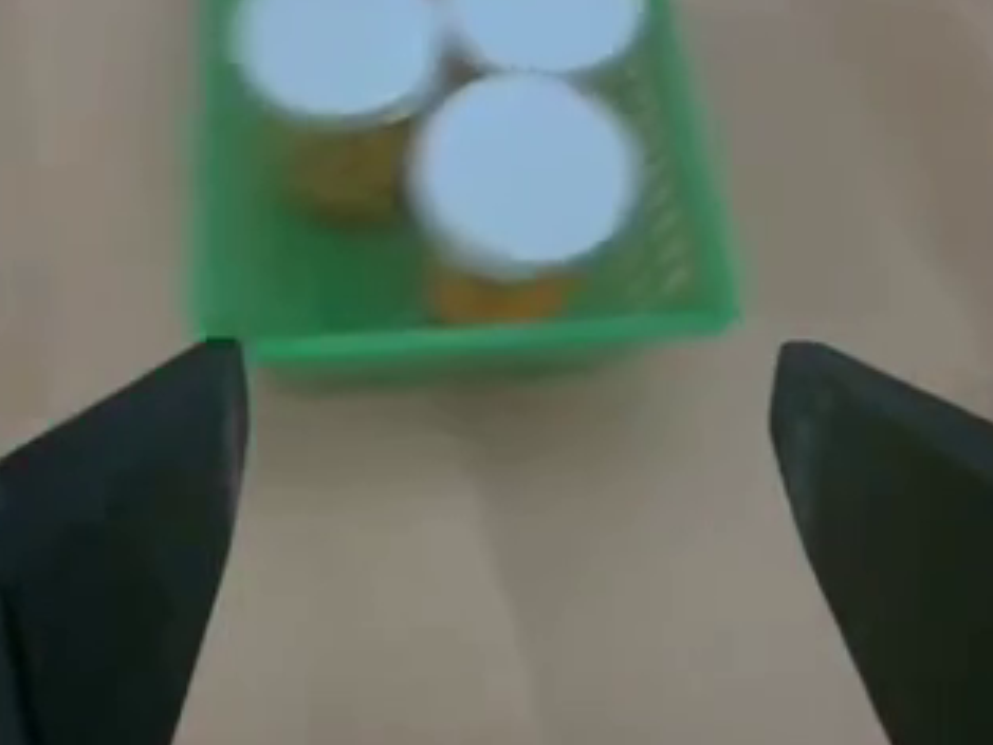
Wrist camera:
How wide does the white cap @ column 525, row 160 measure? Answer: 4.8 centimetres
